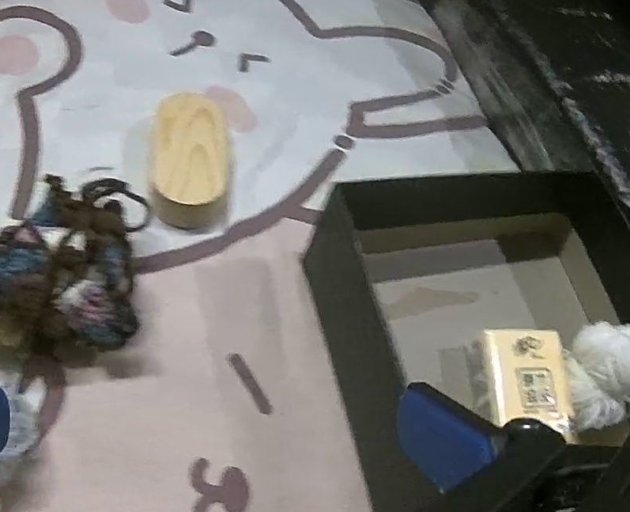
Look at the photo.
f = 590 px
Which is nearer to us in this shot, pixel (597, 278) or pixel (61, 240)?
pixel (61, 240)
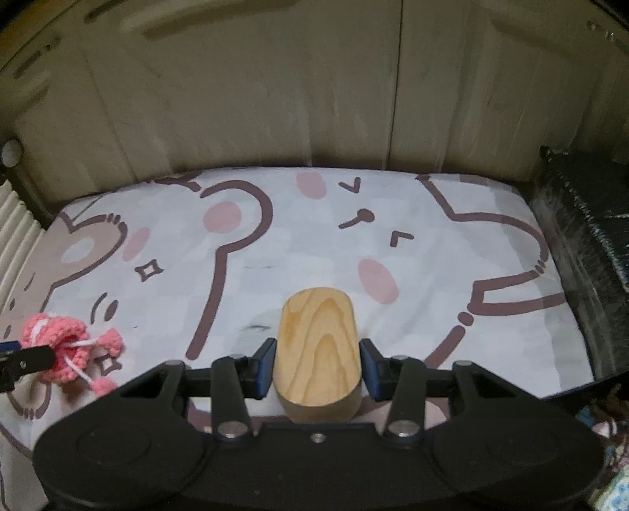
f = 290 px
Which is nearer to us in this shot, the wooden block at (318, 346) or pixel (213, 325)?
wooden block at (318, 346)
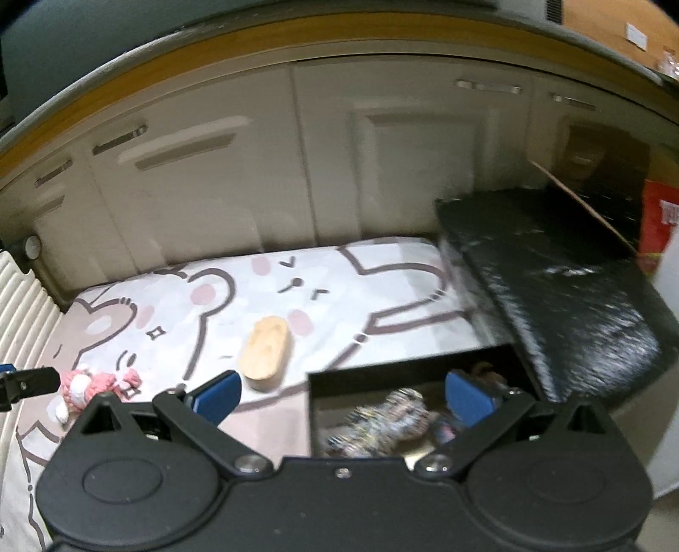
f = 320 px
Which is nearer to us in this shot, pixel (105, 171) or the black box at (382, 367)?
black box at (382, 367)
